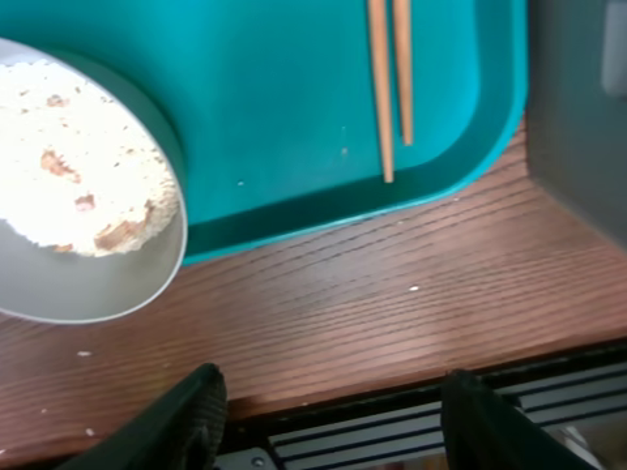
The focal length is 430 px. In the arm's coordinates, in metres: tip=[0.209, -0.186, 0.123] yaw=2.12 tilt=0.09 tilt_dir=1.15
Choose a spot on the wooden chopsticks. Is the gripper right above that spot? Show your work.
Wooden chopsticks: at (382, 78)
Going straight down, the gripper lands at: (321, 171)
Offset right in the picture ≈ 0.027 m
Offset up in the picture ≈ 0.044 m
Picture right, in the arm's axes = (cos(yaw), sin(yaw)) = (cos(2.12), sin(2.12)) = (-0.522, 0.853)
Picture up, in the arm's axes = (-sin(yaw), cos(yaw)) = (-0.853, -0.522)
Move = offset right * picture right + offset up * picture up = 0.027 * (-0.522, 0.853) + 0.044 * (-0.853, -0.522) = (-0.052, 0.000) m
Target = tip + move = (0.209, -0.186) + (-0.052, 0.000) = (0.157, -0.186) m
Distance to move = sqrt((-0.052)^2 + 0.000^2) = 0.052 m
Lined up (within 0.02 m)? 0.052 >= 0.02, so no
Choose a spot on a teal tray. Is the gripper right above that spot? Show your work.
Teal tray: at (295, 118)
Going straight down, the gripper lands at: (321, 171)
Offset right in the picture ≈ -0.011 m
Offset up in the picture ≈ 0.027 m
Picture right, in the arm's axes = (cos(yaw), sin(yaw)) = (cos(2.12), sin(2.12)) = (-0.522, 0.853)
Picture up, in the arm's axes = (-sin(yaw), cos(yaw)) = (-0.853, -0.522)
Move = offset right * picture right + offset up * picture up = -0.011 * (-0.522, 0.853) + 0.027 * (-0.853, -0.522) = (-0.017, -0.023) m
Target = tip + move = (0.209, -0.186) + (-0.017, -0.023) = (0.192, -0.209) m
Distance to move = sqrt((-0.017)^2 + (-0.023)^2) = 0.029 m
Lined up (within 0.02 m)? 0.029 >= 0.02, so no
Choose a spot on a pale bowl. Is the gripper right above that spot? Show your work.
Pale bowl: at (34, 282)
Going straight down, the gripper lands at: (321, 171)
Offset right in the picture ≈ -0.136 m
Offset up in the picture ≈ -0.041 m
Picture right, in the arm's axes = (cos(yaw), sin(yaw)) = (cos(2.12), sin(2.12)) = (-0.522, 0.853)
Picture up, in the arm's axes = (-sin(yaw), cos(yaw)) = (-0.853, -0.522)
Move = offset right * picture right + offset up * picture up = -0.136 * (-0.522, 0.853) + (-0.041) * (-0.853, -0.522) = (0.106, -0.095) m
Target = tip + move = (0.209, -0.186) + (0.106, -0.095) = (0.315, -0.281) m
Distance to move = sqrt(0.106^2 + (-0.095)^2) = 0.142 m
Lined up (within 0.02 m)? 0.142 >= 0.02, so no
